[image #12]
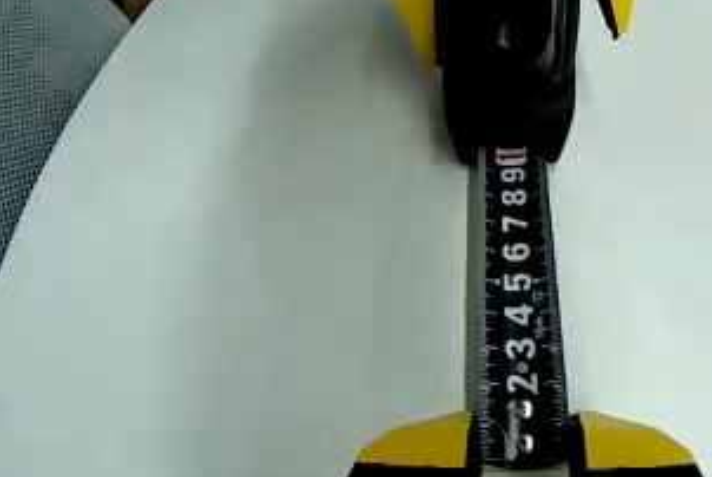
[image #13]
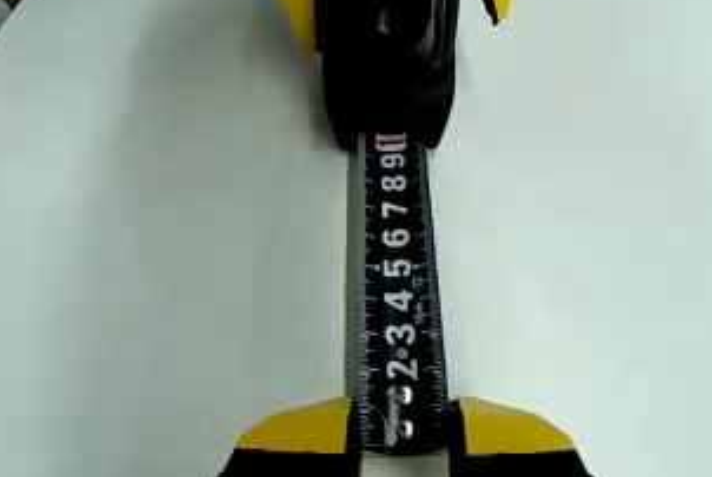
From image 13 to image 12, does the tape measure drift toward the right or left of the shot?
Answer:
right
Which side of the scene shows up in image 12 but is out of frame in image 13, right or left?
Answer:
left
